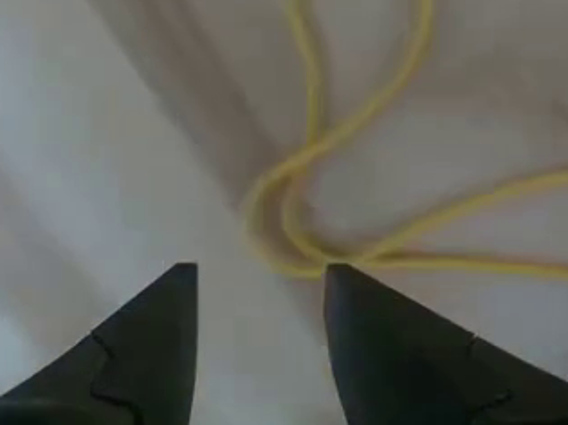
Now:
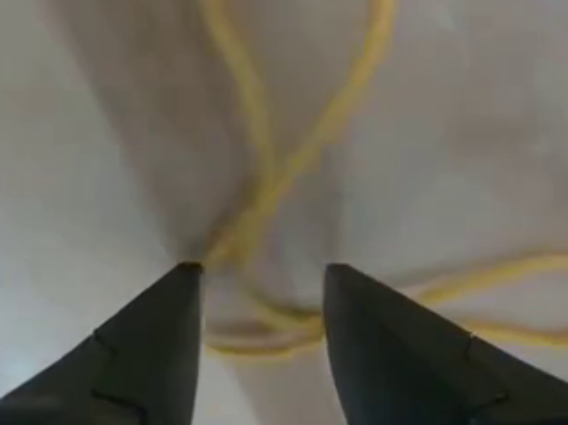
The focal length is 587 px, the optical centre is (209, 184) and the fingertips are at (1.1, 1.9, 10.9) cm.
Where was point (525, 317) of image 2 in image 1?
[551, 252]
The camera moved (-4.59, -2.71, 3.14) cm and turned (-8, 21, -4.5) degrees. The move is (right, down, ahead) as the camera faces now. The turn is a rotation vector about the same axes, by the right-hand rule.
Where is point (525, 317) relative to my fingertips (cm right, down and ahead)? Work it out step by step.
In image 1: (551, 252)
Lens distortion: small
With the camera's turn undone = (551, 252) rotated by (8, -21, 4.5) degrees = (300, 181)
Shift in x = 300 - 525 = -225 px
Pixels from centre = 300 - 209 = 91 px
Depth = (focal length · move right - pixels from centre · move ahead) / shift = (587 · (-4.59) - 91 · 3.14) / (-225) = (-2694.33 - 285.74) / (-225) = -2980.07 / (-225) = 13.2 cm
Right of the camera = (x - centre x) · depth / focal length = (525 - 209) · 13.2 / 587 = 7.1 cm
Down from the camera = (y - centre y) · depth / focal length = (317 - 184) · 13.2 / 587 = 3.0 cm
Offset = (right, down, depth) - fingertips = (7.1, 3.0, 13.2) - (1.1, 1.9, 10.9) = (6.0, 1.1, 2.3) cm
Between the fingers? no
